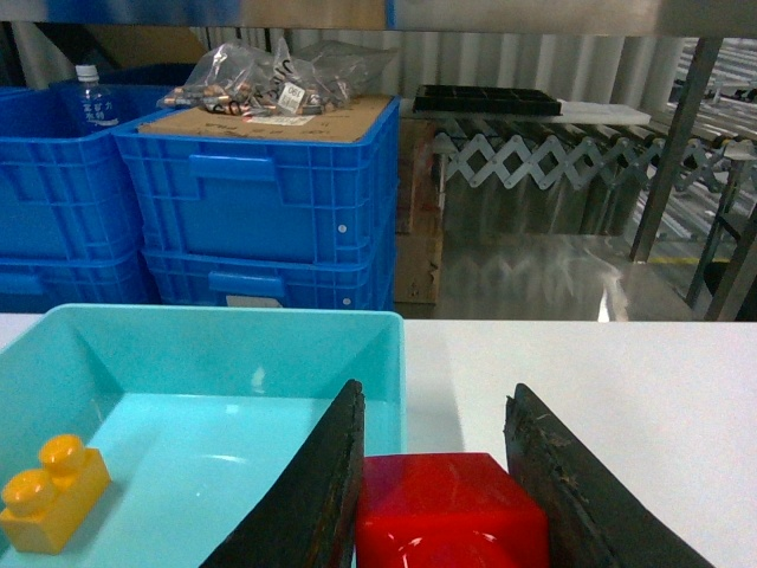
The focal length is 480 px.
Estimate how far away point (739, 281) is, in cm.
99.6
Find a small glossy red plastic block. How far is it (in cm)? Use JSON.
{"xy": [432, 509], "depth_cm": 7.6}
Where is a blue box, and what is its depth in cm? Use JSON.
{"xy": [198, 401], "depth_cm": 46.0}
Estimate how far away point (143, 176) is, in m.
0.594
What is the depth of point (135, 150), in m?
0.578
